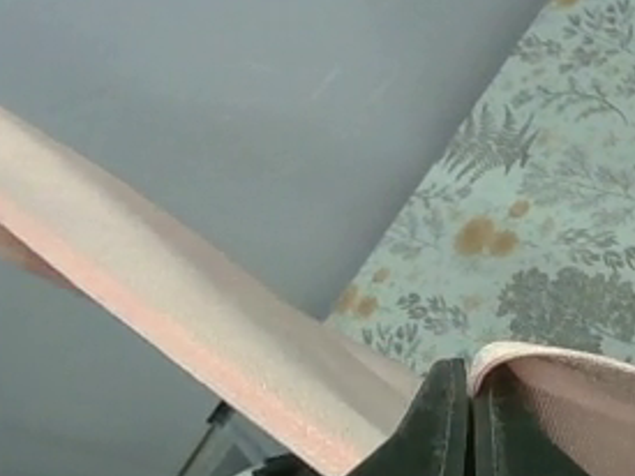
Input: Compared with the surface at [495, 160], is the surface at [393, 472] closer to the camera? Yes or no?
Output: yes
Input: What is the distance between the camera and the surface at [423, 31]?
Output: 984 mm
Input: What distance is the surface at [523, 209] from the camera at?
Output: 871 mm
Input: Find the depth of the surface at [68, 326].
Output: 917 mm
